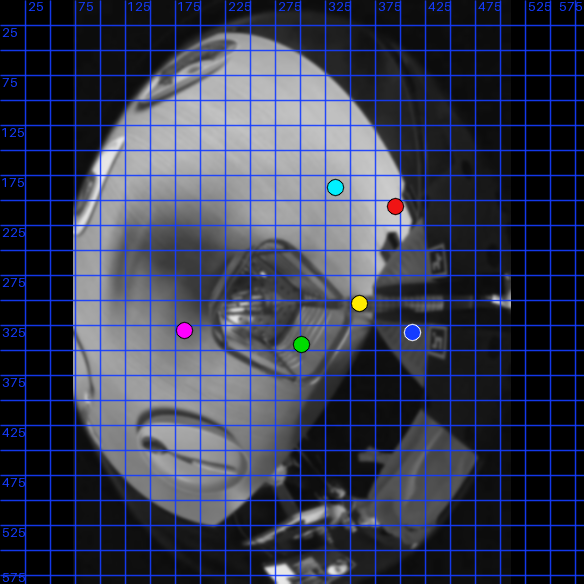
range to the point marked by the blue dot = 8 cm.
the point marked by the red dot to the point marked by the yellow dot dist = 30 cm.
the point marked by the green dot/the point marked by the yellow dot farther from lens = The point marked by the green dot.
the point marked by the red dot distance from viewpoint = 31 cm.
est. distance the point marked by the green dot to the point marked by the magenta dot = 16 cm.
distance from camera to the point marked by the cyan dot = 24 cm.
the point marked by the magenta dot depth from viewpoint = 18 cm.
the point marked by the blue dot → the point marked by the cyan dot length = 22 cm.
